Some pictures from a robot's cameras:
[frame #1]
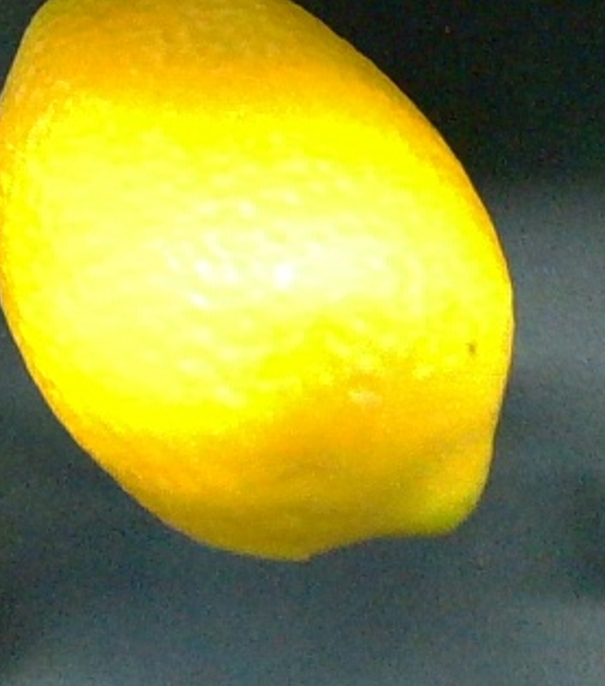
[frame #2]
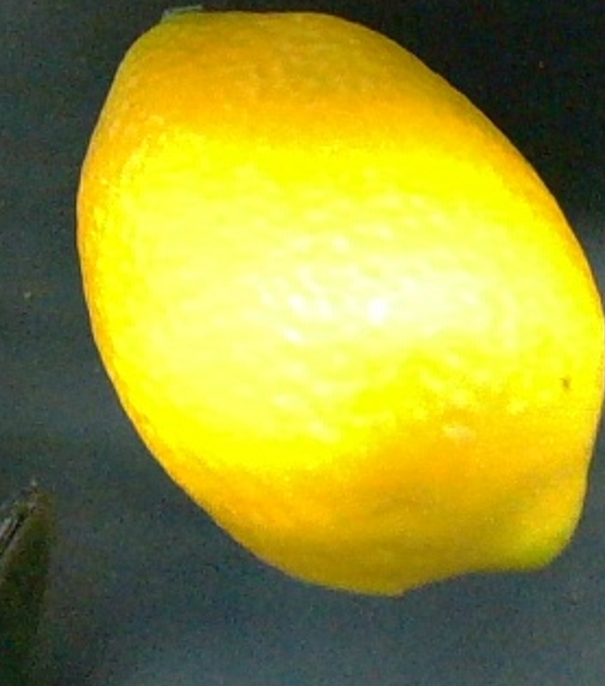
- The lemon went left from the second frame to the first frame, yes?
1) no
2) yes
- 2
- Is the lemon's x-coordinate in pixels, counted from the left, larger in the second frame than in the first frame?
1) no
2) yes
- 2
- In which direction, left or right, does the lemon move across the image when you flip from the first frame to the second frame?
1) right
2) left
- 1
